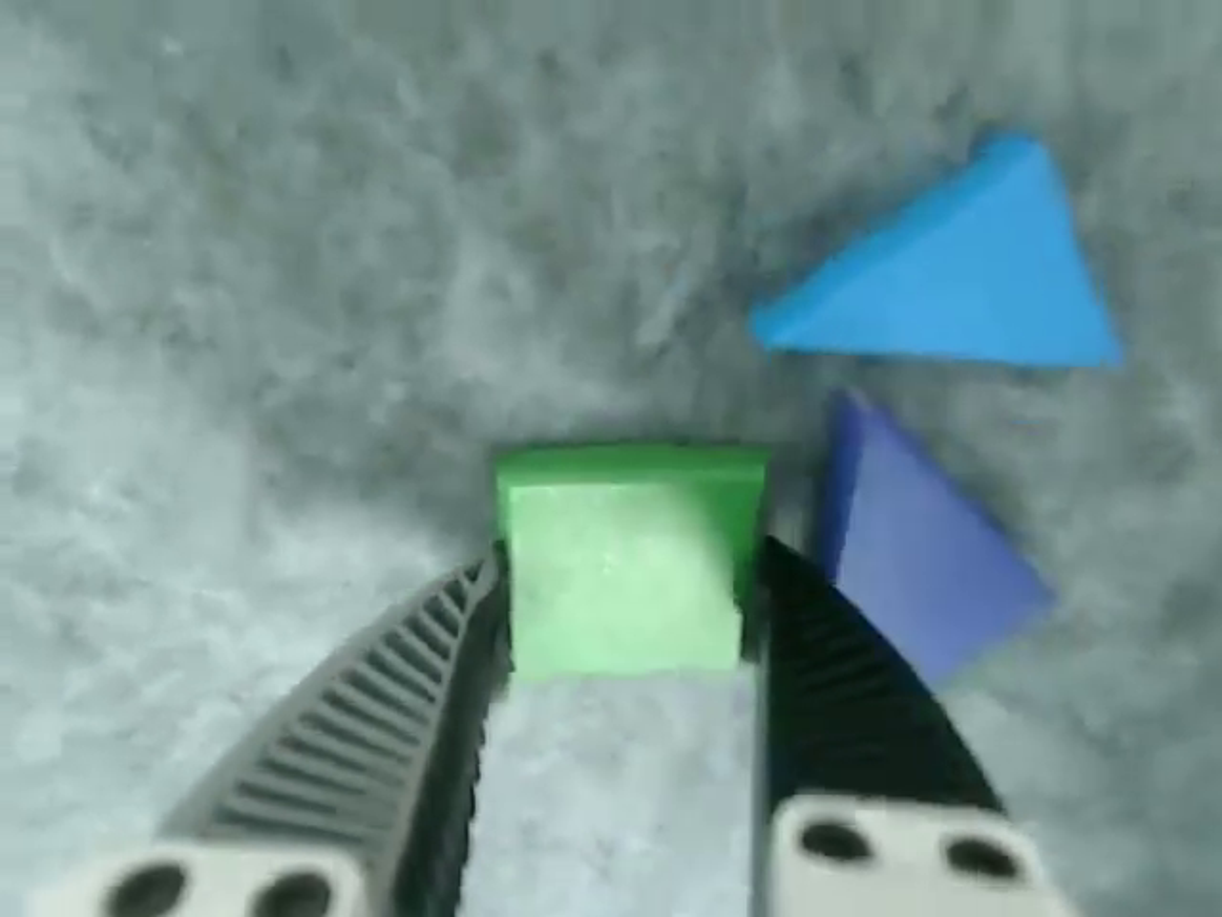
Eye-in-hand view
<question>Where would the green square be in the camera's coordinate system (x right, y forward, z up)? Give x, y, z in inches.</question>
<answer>0.1, 4.5, -0.4</answer>
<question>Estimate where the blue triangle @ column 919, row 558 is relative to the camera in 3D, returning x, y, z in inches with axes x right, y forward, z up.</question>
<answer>1.7, 4.7, -0.5</answer>
